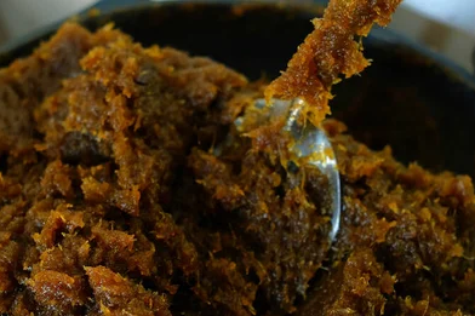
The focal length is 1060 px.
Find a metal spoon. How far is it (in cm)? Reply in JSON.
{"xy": [304, 147], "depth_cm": 42.6}
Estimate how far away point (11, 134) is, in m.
0.428
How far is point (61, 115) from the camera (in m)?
0.428
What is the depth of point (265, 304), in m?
0.427
